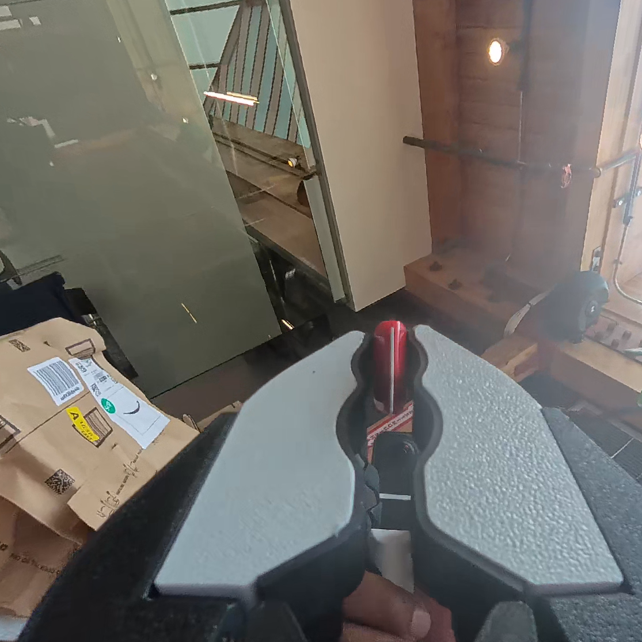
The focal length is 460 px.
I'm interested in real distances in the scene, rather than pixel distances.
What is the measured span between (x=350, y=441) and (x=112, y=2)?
106.71 inches

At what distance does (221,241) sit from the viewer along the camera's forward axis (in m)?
2.91

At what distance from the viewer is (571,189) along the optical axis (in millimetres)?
2272

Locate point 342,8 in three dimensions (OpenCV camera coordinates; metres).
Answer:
(0.151, -1.625, 2.654)

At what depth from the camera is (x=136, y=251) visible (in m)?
2.72

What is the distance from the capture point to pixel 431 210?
11.344 ft

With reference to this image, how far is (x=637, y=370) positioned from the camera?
7.040ft

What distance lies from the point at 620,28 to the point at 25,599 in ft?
8.24

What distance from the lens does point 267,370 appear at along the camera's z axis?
144.27 inches

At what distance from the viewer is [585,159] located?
2.14m

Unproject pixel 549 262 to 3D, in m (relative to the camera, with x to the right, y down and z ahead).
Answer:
(1.541, -0.384, 2.952)

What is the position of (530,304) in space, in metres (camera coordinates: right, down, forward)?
(1.284, -0.090, 2.674)

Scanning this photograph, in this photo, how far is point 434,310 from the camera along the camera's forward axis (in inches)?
137.11

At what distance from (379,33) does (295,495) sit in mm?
3188

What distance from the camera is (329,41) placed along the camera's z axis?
268.9cm
